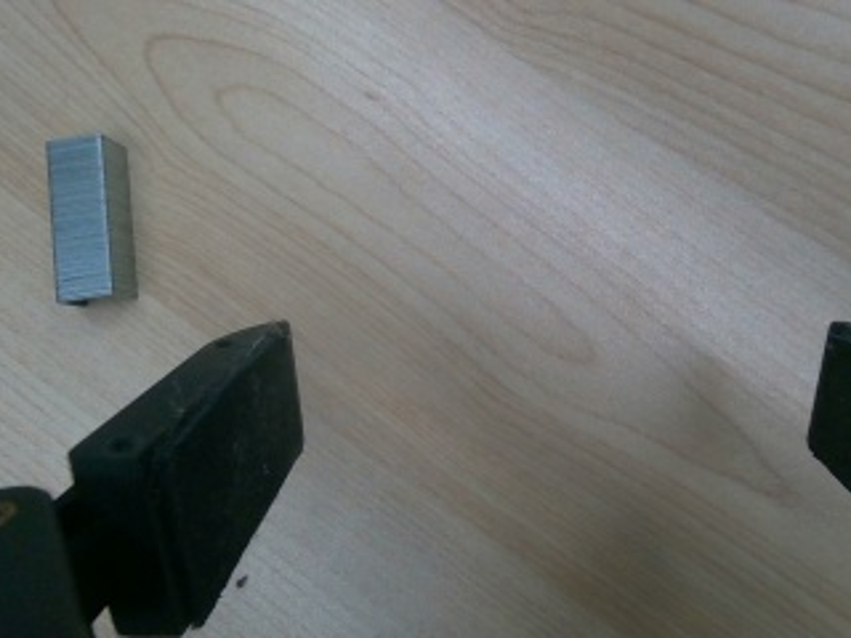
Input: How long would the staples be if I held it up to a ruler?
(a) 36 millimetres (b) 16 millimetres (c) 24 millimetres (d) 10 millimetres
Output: a
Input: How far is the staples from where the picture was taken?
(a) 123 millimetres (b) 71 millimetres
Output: a
